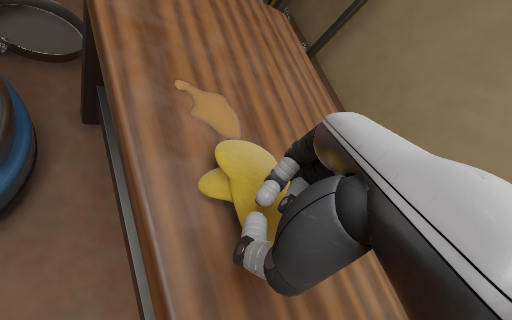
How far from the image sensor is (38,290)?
0.56 meters

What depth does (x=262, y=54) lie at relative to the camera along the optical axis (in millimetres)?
534

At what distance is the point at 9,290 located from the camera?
0.53 meters

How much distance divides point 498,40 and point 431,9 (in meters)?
0.53

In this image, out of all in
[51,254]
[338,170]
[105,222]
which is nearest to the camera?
[338,170]

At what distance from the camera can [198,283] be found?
0.745 feet

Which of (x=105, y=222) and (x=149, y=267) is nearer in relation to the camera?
(x=149, y=267)

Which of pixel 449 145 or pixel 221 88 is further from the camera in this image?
pixel 449 145

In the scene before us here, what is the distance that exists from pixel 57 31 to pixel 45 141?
0.51 m

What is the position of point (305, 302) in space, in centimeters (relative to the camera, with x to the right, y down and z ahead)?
(6.6, 19.1, 29.2)

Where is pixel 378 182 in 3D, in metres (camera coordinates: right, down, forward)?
(0.049, 0.009, 0.088)

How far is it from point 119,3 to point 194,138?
0.807 ft

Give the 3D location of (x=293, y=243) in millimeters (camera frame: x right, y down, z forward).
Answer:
(19, 43, 111)

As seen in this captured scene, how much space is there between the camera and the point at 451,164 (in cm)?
7.6

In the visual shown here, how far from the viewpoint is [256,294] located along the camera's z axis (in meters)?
0.26

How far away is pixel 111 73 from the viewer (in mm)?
279

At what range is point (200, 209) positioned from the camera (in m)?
0.26

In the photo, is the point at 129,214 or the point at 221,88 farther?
the point at 129,214

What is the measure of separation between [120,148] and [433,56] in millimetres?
2371

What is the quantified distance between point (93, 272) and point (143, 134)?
60.9cm

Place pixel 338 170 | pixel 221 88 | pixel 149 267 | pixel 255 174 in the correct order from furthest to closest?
1. pixel 221 88
2. pixel 255 174
3. pixel 149 267
4. pixel 338 170

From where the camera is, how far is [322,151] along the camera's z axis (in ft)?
0.47

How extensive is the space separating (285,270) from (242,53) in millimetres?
468
